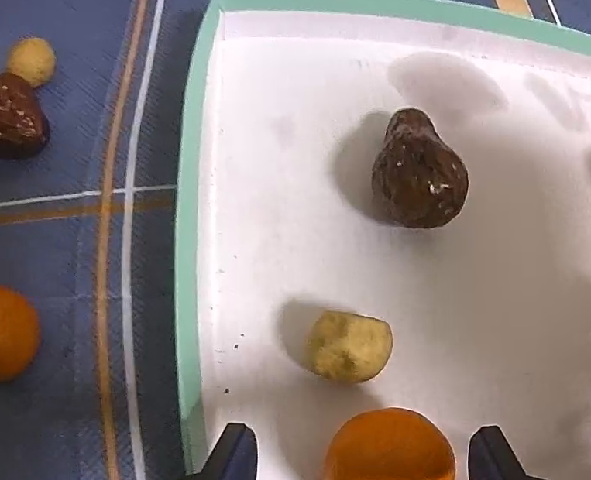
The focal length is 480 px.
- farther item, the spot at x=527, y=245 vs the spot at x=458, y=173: the spot at x=527, y=245
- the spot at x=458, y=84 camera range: 216 millimetres
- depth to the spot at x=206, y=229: 171 millimetres
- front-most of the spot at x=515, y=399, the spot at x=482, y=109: the spot at x=515, y=399
